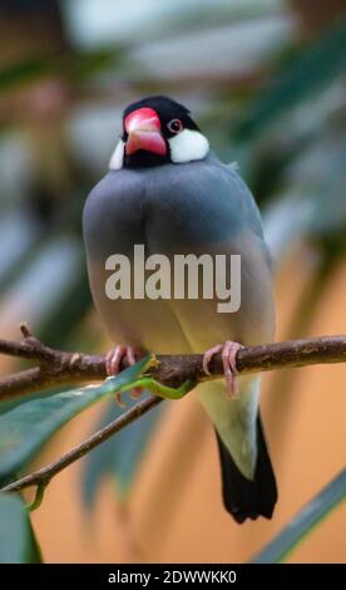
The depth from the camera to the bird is 52 cm.
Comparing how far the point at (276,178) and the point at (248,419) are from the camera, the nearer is the point at (248,419).
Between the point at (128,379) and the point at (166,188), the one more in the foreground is the point at (128,379).
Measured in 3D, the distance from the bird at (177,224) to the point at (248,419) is 9 cm.
